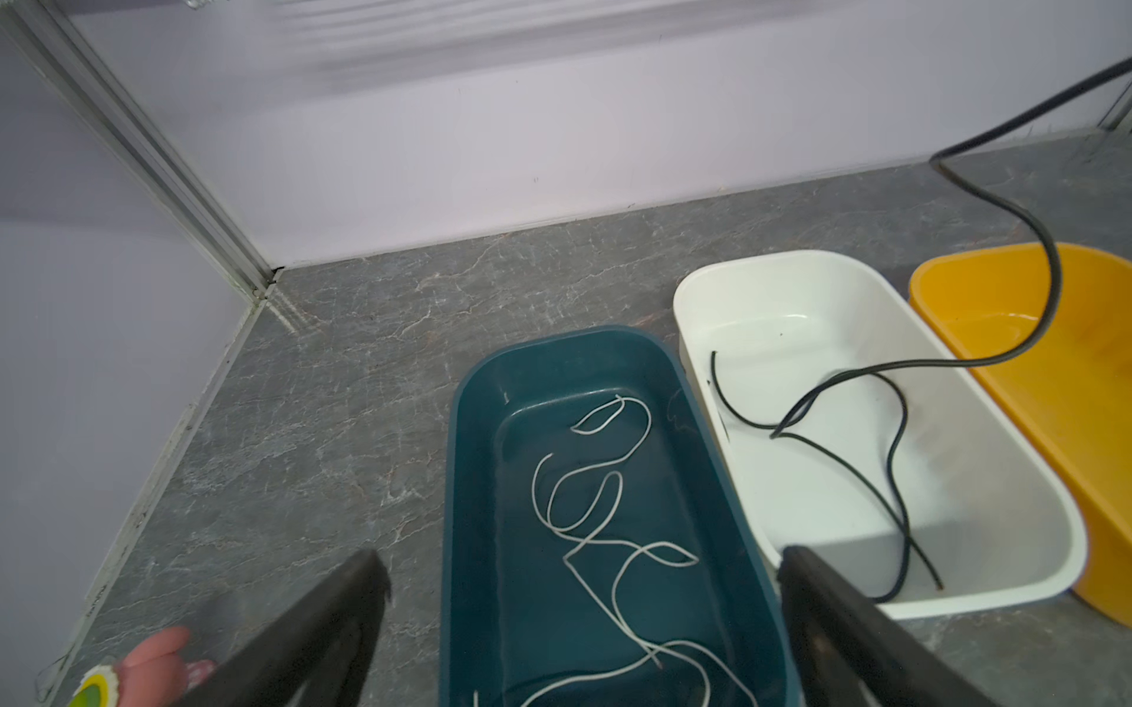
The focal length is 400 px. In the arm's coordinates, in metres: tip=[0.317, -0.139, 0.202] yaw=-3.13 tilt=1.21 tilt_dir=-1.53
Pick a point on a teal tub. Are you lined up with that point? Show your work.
Teal tub: pixel (471, 490)
Going straight down, the gripper lands at: (601, 675)
Offset right in the picture ≈ -0.081 m
Offset up in the picture ≈ 0.092 m
Picture right, in the arm's axes = (cos(yaw), sin(yaw)) = (cos(-3.13), sin(-3.13)) = (-1.000, -0.012)
Picture up, in the arm's axes = (-sin(yaw), cos(yaw)) = (0.012, -1.000)
Move = offset right × picture right + offset up × picture up = -0.081 × (-1.000, -0.012) + 0.092 × (0.012, -1.000) = (0.082, -0.091) m
New position = tip + move = (0.317, -0.139) + (0.082, -0.091) = (0.399, -0.230) m
Distance to move = √(0.082² + (-0.091)²) = 0.122 m
Lined up (within 0.02 m)? 0.122 ≥ 0.02, so no
